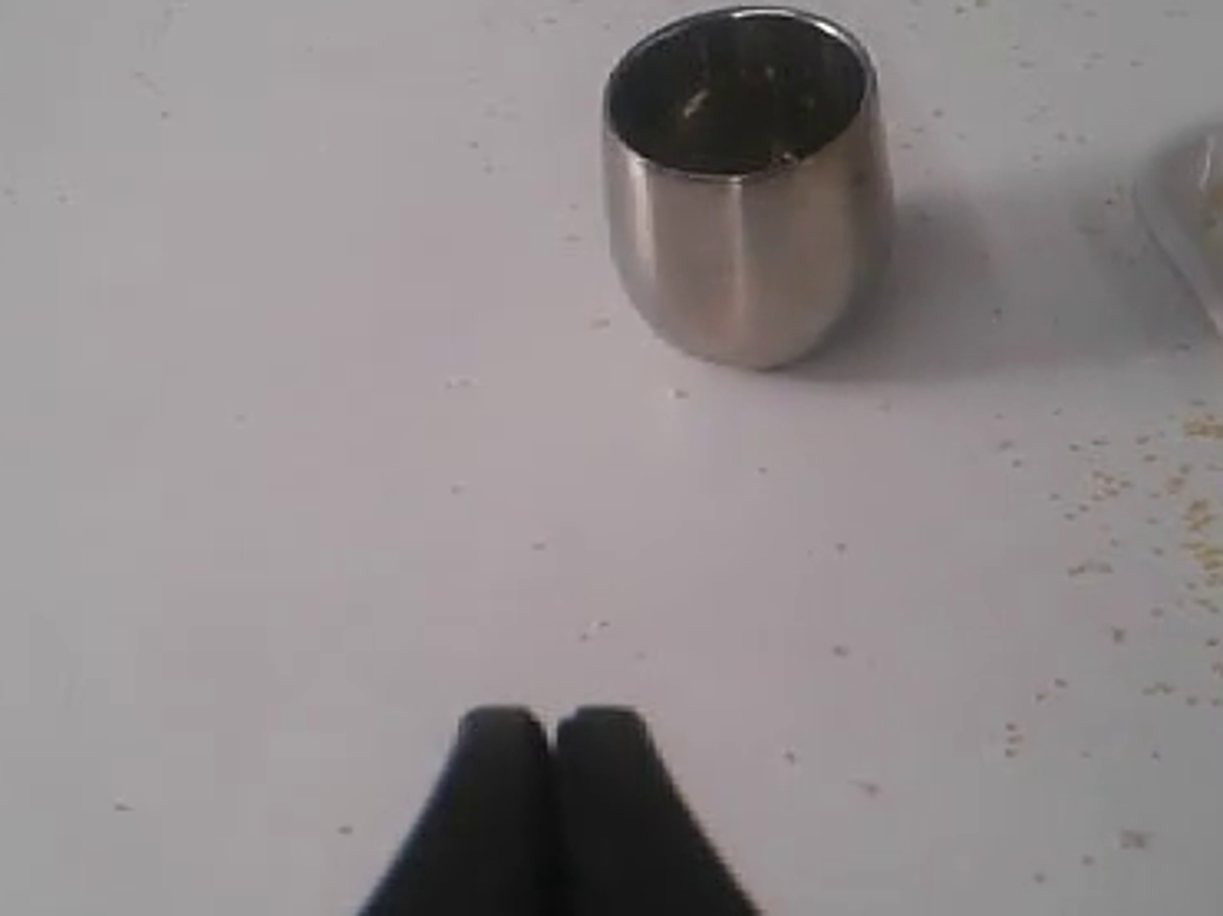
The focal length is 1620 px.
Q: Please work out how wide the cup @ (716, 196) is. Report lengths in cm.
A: 7.0 cm
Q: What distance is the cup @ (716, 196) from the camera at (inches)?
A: 15.0 in
